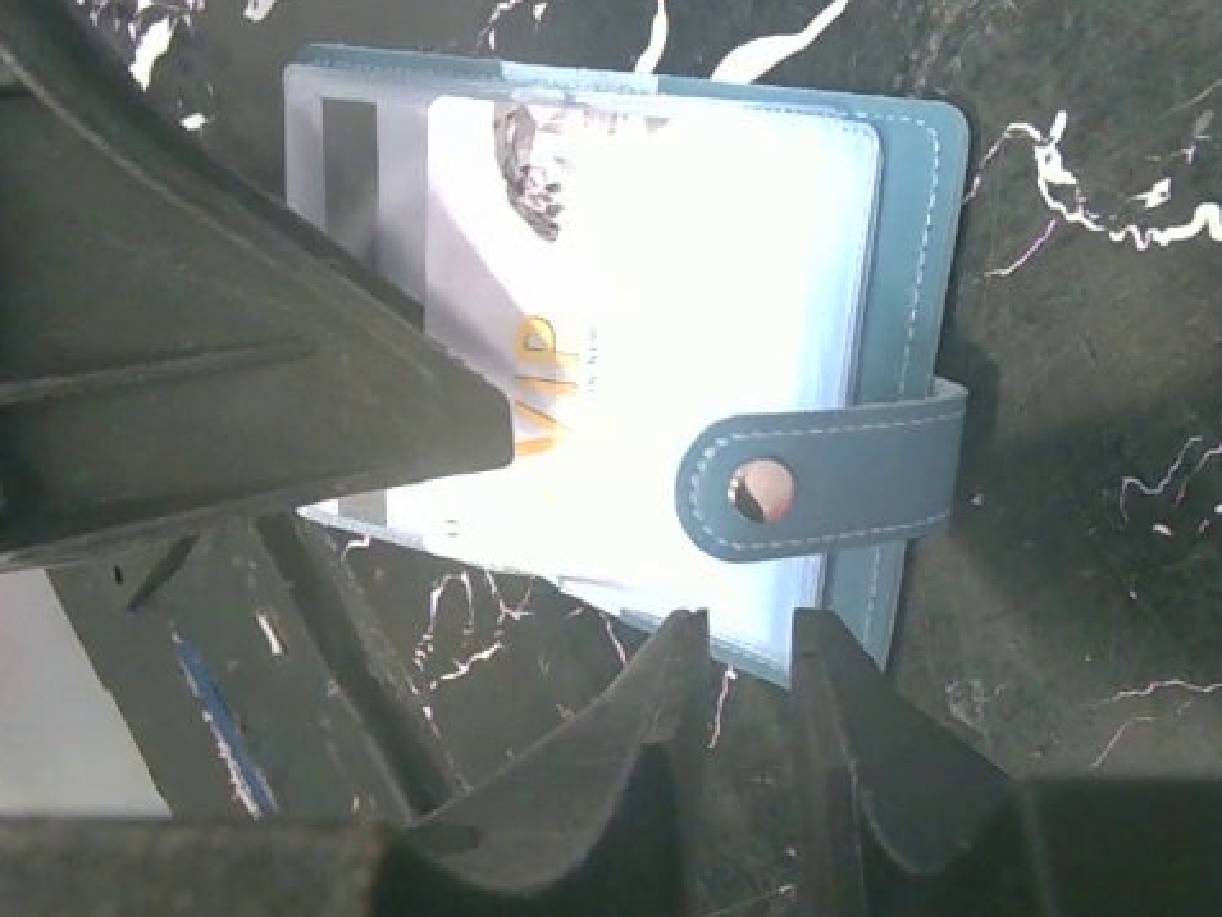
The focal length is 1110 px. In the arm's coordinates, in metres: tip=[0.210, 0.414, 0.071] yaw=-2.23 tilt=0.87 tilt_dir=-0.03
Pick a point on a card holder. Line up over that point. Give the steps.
Card holder: pixel (862, 444)
Where the gripper would land: (869, 546)
Error right in the picture ~ 0.010 m
Error up in the picture ~ 0.022 m
Picture right, in the arm's axes = (cos(yaw), sin(yaw)) = (cos(-2.23), sin(-2.23)) = (-0.612, -0.790)
Picture up, in the arm's axes = (-sin(yaw), cos(yaw)) = (0.790, -0.612)
Move = error right * picture right + error up * picture up = 0.010 * (-0.612, -0.790) + 0.022 * (0.790, -0.612) = (0.011, -0.021) m
Goal = tip + move = (0.210, 0.414) + (0.011, -0.021) = (0.221, 0.393) m
Distance to move = sqrt(0.011**2 + (-0.021)**2) = 0.024 m
Lined up to begin with (within 0.02 m)? 0.024 >= 0.02, so no
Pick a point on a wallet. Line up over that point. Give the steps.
Wallet: pixel (667, 244)
Where the gripper would land: (869, 546)
Error right in the picture ~ -0.034 m
Error up in the picture ~ 0.050 m
Picture right, in the arm's axes = (cos(yaw), sin(yaw)) = (cos(-2.23), sin(-2.23)) = (-0.612, -0.790)
Picture up, in the arm's axes = (-sin(yaw), cos(yaw)) = (0.790, -0.612)
Move = error right * picture right + error up * picture up = -0.034 * (-0.612, -0.790) + 0.050 * (0.790, -0.612) = (0.060, -0.004) m
Goal = tip + move = (0.210, 0.414) + (0.060, -0.004) = (0.270, 0.410) m
Distance to move = sqrt(0.060**2 + (-0.004)**2) = 0.060 m
Lined up to begin with (within 0.02 m)? 0.060 >= 0.02, so no
